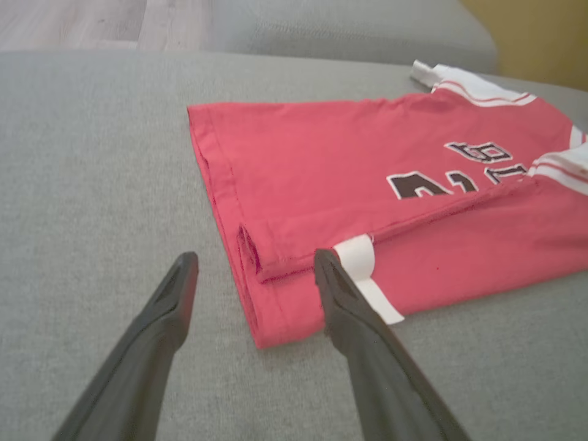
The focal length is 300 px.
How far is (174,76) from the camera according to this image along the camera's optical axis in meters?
0.302

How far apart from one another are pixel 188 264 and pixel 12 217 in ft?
0.569

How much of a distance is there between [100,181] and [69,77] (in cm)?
15.7

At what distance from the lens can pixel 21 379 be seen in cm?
12.9

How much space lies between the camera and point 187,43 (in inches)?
42.14

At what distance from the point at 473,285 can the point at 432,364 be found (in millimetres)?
65

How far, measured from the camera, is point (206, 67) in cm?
32.9

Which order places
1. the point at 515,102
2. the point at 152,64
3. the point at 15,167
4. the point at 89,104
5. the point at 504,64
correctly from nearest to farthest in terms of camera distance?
the point at 15,167
the point at 89,104
the point at 152,64
the point at 515,102
the point at 504,64

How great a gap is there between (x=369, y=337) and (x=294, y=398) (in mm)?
113

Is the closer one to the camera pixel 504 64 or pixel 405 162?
pixel 405 162

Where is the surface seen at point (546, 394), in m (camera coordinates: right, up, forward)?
(0.162, -0.112, 0.199)

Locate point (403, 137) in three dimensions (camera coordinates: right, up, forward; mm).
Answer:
(101, 77, 296)

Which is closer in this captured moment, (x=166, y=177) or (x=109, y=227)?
(x=109, y=227)

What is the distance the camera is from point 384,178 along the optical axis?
0.846 ft

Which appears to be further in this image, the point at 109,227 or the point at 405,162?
the point at 405,162

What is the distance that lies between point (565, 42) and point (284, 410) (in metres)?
0.827

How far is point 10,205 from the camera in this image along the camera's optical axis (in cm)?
17.8

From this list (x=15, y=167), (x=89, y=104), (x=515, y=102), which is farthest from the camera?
(x=515, y=102)

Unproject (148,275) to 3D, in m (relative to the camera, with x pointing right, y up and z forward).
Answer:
(-0.089, -0.034, 0.172)

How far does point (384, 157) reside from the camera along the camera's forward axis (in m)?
0.273

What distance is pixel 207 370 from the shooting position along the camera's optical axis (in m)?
0.155

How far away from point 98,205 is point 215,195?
0.269 ft

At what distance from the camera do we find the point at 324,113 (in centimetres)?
29.0
